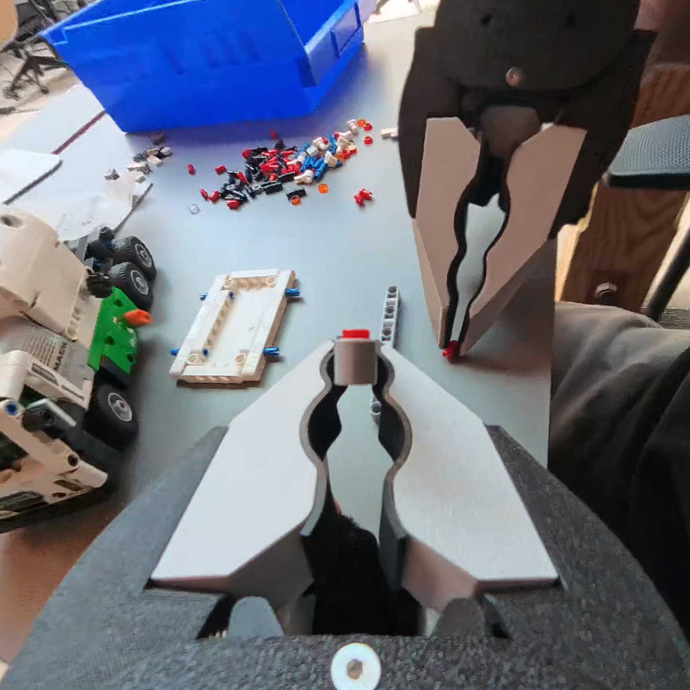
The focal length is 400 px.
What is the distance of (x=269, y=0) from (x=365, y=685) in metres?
0.462

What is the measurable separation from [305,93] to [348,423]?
0.366m

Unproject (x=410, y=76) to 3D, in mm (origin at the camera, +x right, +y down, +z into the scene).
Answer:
(29, -111, 185)

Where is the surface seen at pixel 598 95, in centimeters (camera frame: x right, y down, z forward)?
(9.6, -9.1, 15.9)

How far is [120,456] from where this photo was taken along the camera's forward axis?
0.204 meters

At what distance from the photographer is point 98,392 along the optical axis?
211mm

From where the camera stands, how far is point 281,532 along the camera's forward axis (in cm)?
6.7

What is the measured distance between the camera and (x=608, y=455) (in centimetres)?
25.2

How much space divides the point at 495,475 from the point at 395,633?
0.091m

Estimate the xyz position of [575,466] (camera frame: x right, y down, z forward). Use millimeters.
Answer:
(172, 93, 282)

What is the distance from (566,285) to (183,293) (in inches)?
36.55

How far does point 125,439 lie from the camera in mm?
221

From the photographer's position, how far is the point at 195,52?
1.419 ft

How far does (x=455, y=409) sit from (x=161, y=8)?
0.477 meters

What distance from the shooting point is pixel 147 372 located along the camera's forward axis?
256 mm

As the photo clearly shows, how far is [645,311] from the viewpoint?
0.757 meters

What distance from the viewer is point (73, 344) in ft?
0.670
